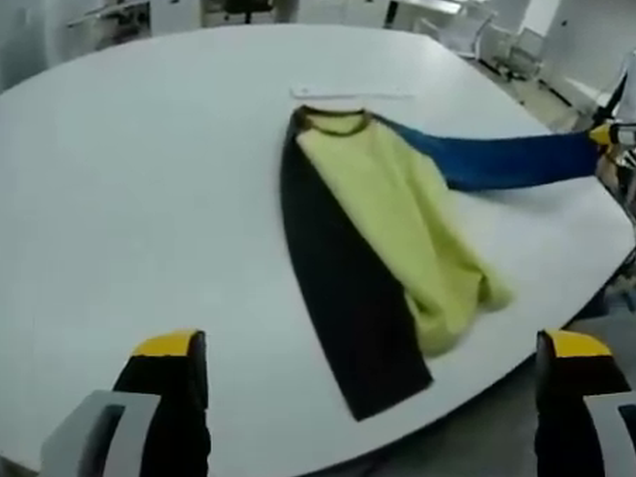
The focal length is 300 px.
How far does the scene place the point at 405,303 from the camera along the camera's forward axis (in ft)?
0.971

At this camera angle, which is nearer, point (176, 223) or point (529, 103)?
point (176, 223)

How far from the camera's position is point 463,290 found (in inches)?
11.37

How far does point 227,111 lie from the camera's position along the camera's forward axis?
1.642ft

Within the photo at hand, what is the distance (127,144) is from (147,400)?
40.6 cm

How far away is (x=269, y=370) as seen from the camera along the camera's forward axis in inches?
10.30

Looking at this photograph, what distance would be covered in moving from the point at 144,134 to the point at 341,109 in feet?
1.245

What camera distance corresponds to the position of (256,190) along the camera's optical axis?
15.46 inches

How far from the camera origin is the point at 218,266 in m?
0.321

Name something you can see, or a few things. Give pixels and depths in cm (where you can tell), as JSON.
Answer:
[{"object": "garment", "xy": [386, 228], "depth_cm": 34.1}, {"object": "black strip", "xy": [336, 299], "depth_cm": 30.8}, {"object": "collar", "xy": [336, 123], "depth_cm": 49.9}, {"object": "big white table", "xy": [75, 201]}]

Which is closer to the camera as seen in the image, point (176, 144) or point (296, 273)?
point (296, 273)

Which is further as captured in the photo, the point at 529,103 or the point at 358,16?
the point at 529,103

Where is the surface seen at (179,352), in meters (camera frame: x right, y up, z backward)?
(-0.042, -0.034, -0.078)

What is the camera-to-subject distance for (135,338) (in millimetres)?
259

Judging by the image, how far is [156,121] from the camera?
46.9 centimetres

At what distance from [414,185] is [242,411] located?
1.127ft

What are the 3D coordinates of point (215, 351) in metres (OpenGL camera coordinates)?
(-0.102, -0.110, -0.267)

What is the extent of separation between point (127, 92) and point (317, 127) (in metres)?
0.484
